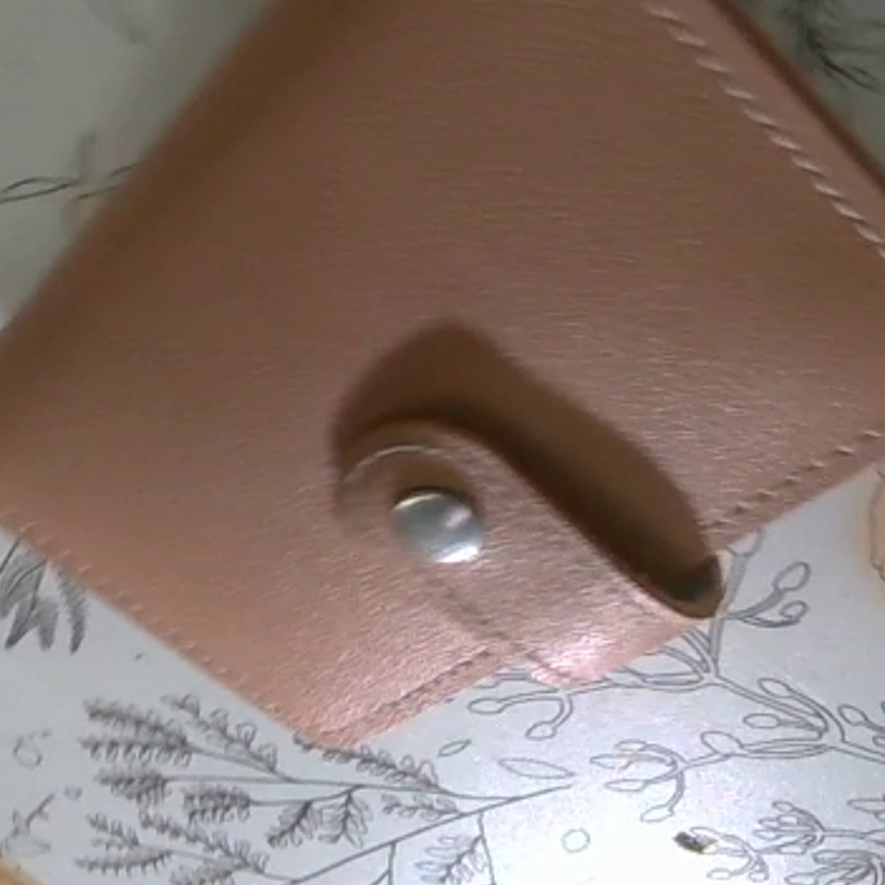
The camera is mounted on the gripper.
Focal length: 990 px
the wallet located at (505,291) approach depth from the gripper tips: 1.6 cm
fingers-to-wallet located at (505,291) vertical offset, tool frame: Up by 3.9 cm
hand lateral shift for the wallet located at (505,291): Right by 0.8 cm
